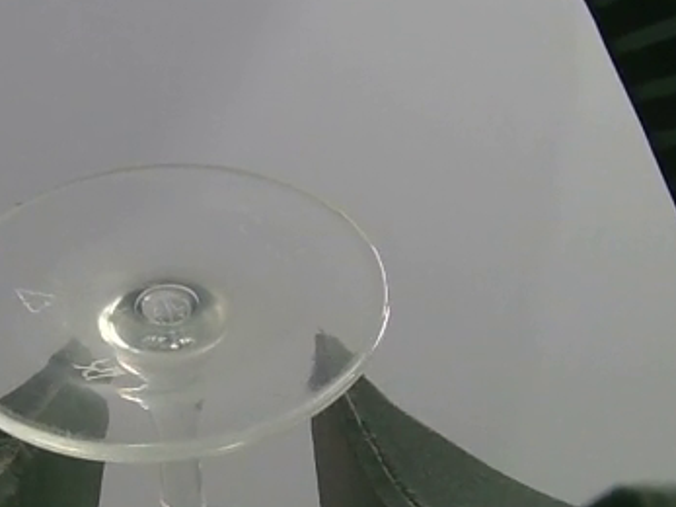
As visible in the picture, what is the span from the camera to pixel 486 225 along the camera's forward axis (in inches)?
24.99

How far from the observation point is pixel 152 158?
1.876ft

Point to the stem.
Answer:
(182, 476)

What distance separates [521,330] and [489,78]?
0.20 meters

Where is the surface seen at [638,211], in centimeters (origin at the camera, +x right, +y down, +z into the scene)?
(24.6, -3.4, 66.4)

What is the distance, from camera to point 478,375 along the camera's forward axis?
2.096 ft

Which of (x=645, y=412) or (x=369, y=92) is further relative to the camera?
(x=645, y=412)

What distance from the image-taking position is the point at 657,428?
68.3 centimetres

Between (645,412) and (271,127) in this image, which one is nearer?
(271,127)

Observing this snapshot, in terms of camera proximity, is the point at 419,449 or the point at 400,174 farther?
the point at 400,174

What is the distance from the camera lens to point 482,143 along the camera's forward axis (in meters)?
0.63

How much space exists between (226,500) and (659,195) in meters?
0.43

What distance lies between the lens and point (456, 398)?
2.083 ft

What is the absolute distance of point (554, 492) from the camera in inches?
26.10

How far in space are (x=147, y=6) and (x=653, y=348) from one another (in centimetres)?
50.0

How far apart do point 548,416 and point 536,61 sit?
0.953ft

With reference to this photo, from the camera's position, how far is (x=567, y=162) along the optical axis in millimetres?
648

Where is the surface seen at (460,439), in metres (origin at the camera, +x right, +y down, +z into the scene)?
(0.098, 0.152, 0.638)
